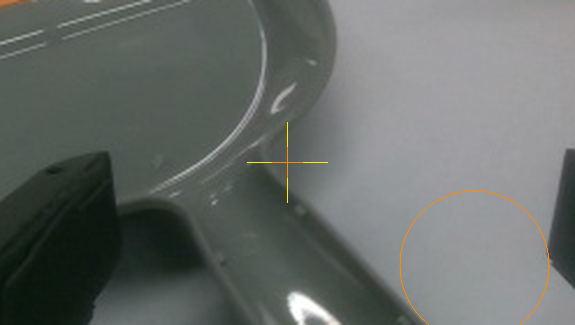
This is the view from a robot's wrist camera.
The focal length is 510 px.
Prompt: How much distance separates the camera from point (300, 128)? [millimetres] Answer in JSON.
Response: {"result_mm": 186}

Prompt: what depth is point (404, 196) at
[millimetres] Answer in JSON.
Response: {"result_mm": 172}

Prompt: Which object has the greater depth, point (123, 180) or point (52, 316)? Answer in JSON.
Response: {"result": "point (123, 180)"}

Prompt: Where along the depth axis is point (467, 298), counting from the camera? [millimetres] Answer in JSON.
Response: {"result_mm": 151}

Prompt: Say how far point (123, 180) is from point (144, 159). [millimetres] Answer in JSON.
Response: {"result_mm": 11}

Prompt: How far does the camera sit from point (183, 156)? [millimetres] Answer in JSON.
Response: {"result_mm": 170}

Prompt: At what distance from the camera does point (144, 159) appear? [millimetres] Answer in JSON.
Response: {"result_mm": 168}

